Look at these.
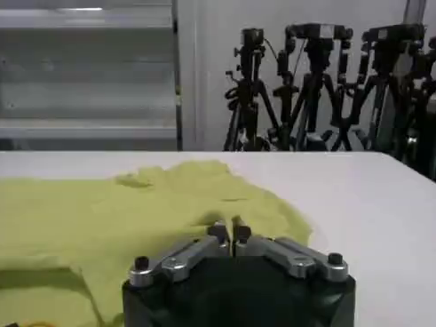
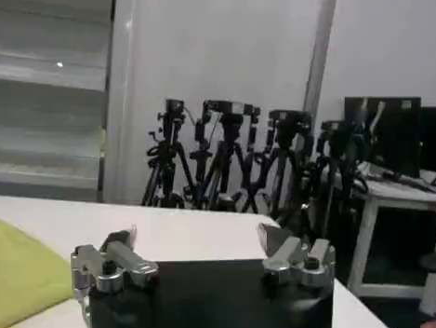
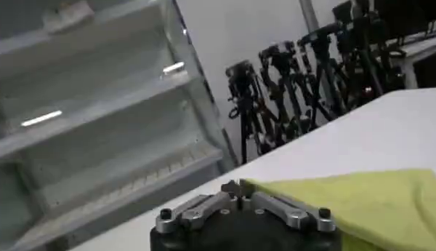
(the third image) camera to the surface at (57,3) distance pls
124.9 cm

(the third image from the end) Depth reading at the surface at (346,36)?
113.3 cm

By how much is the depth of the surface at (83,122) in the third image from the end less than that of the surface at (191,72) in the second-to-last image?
58.7 cm

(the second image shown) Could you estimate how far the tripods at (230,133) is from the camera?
136.3 cm

